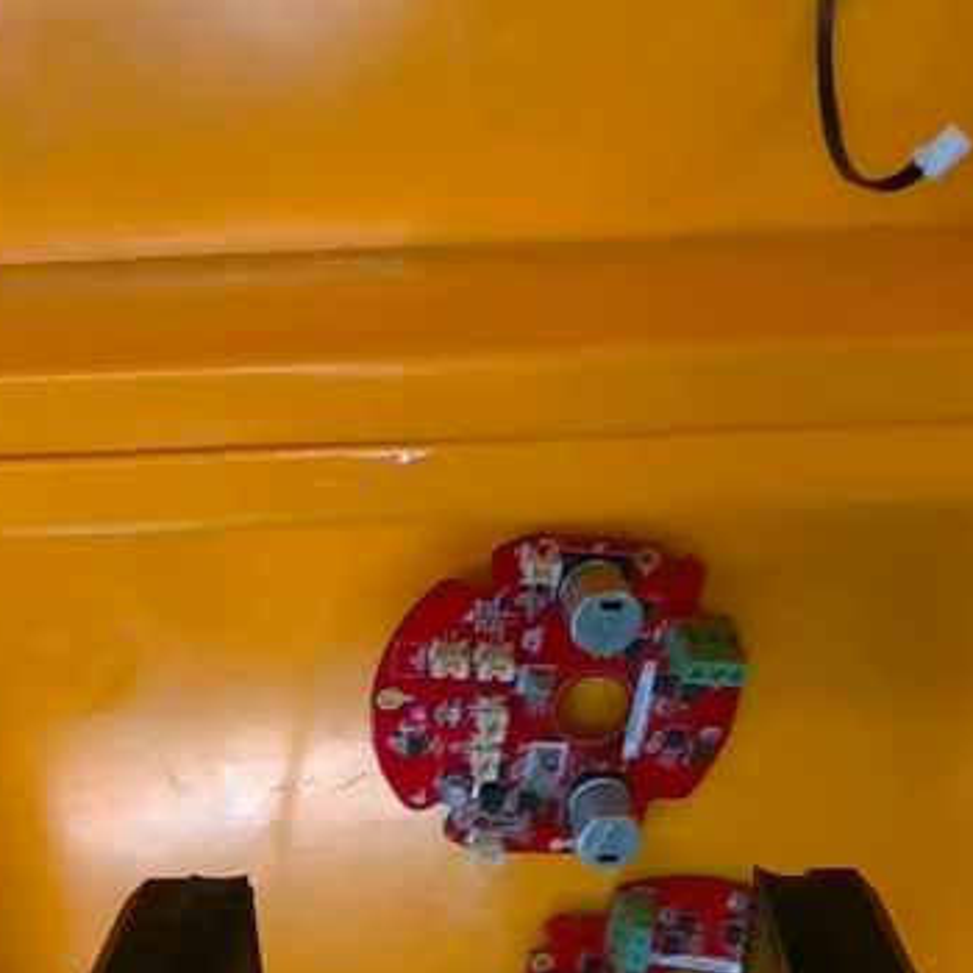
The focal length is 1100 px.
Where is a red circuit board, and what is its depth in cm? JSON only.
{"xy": [468, 701], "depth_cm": 26.2}
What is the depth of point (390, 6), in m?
0.22
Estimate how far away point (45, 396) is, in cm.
18.5
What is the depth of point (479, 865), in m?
0.29
